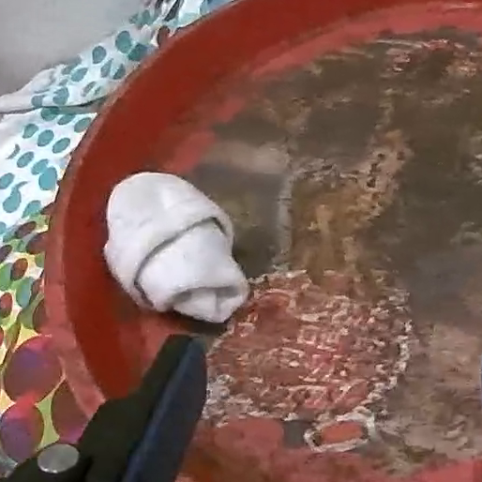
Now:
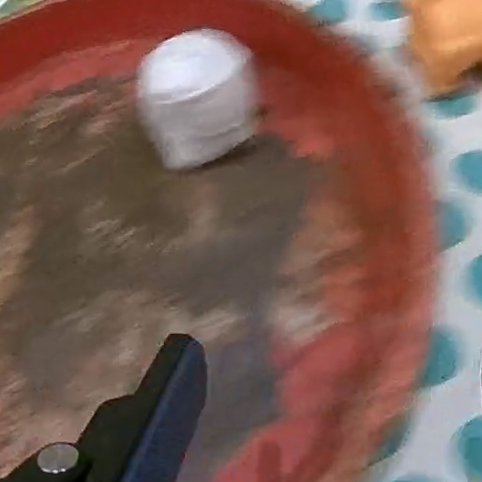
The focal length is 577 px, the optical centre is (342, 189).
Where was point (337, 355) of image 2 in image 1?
out of view
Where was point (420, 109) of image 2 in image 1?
out of view
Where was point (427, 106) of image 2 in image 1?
out of view
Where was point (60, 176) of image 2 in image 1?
[429, 109]
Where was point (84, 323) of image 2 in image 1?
[481, 243]
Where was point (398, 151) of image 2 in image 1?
out of view
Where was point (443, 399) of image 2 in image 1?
out of view
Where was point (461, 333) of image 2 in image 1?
out of view
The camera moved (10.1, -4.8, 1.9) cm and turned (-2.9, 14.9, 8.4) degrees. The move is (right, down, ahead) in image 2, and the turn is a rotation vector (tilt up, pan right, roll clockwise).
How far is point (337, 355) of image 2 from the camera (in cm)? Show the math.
Match in image 1: out of view, so can't triangulate
Depth ≈ 19.9 cm
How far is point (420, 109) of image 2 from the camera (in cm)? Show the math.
Match in image 1: out of view, so can't triangulate
Depth ≈ 26.9 cm
